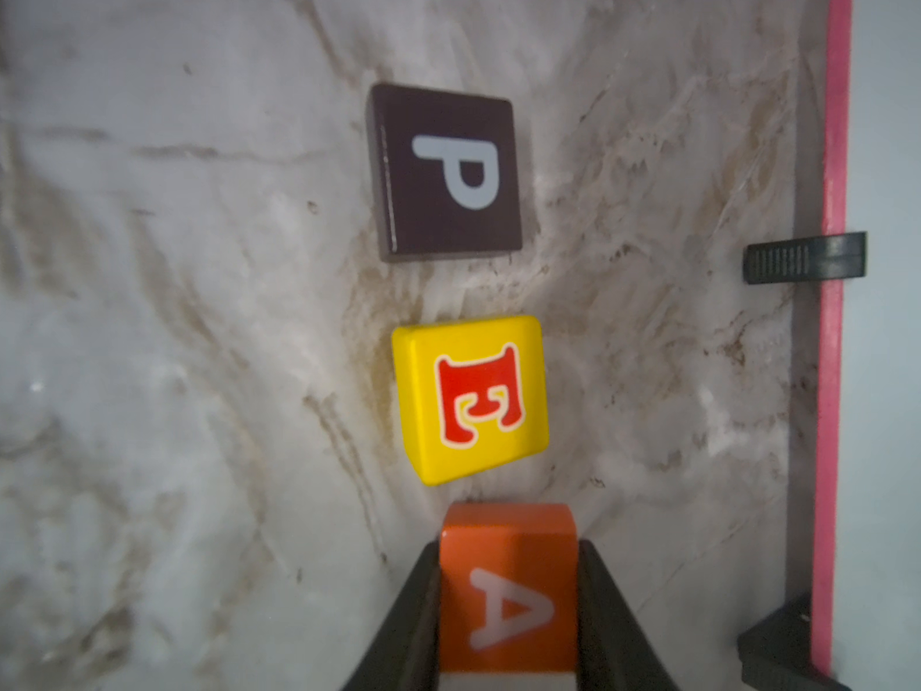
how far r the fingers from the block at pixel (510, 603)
11 millimetres
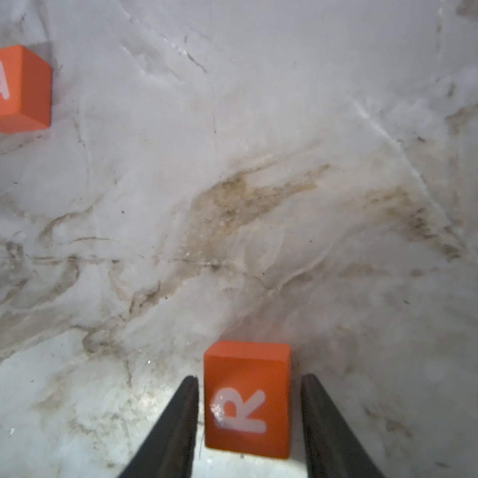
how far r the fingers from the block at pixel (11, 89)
157 millimetres
